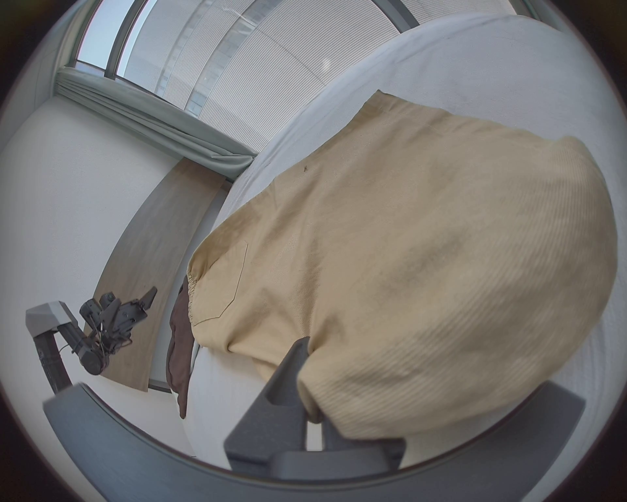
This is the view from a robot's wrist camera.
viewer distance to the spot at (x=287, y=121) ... 39.5 in
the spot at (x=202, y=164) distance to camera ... 40.0 in
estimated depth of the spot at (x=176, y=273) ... 30.9 in
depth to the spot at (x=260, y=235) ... 7.4 in
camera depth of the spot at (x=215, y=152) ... 39.3 in
